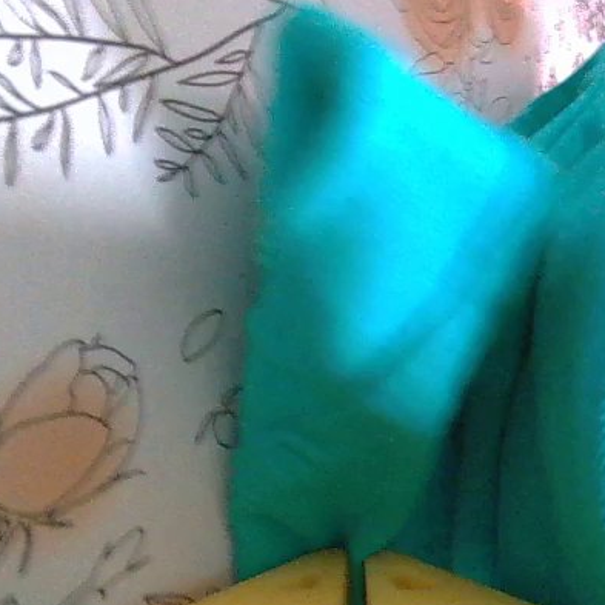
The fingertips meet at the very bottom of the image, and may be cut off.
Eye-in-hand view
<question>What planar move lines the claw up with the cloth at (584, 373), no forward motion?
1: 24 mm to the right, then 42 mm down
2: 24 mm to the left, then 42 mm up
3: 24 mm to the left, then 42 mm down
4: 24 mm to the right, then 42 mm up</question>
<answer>4</answer>
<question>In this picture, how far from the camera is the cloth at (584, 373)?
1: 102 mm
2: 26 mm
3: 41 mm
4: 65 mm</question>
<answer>4</answer>
